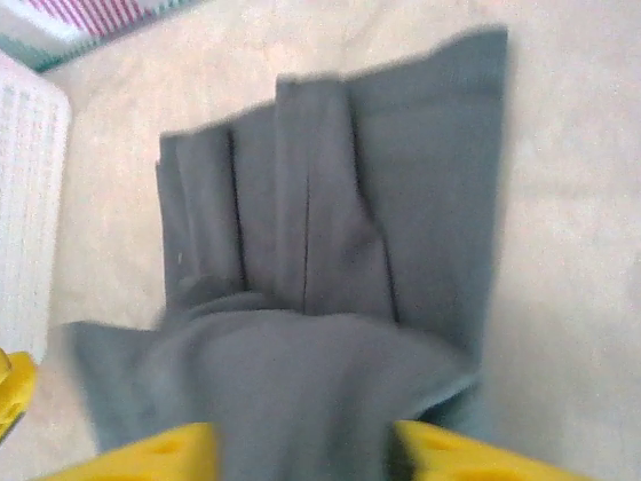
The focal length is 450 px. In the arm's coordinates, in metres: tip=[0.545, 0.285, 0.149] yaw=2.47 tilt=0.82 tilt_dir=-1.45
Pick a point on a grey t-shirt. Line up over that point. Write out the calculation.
Grey t-shirt: pixel (390, 195)
Spot straight below the gripper: (471, 378)
Error right in the image ≈ -0.037 m
Error up in the image ≈ 0.085 m
Image right, in the arm's axes = (cos(yaw), sin(yaw)) = (cos(2.47), sin(2.47)) = (-0.783, 0.622)
Image up, in the arm's axes = (-sin(yaw), cos(yaw)) = (-0.622, -0.783)
Move = error right × image right + error up × image up = -0.037 × (-0.783, 0.622) + 0.085 × (-0.622, -0.783) = (-0.024, -0.090) m
Target = tip + move = (0.545, 0.285) + (-0.024, -0.090) = (0.521, 0.195) m
Length of the move = √((-0.024)² + (-0.090)²) = 0.093 m
Already lined up (within 0.02 m)? 0.093 ≥ 0.02, so no
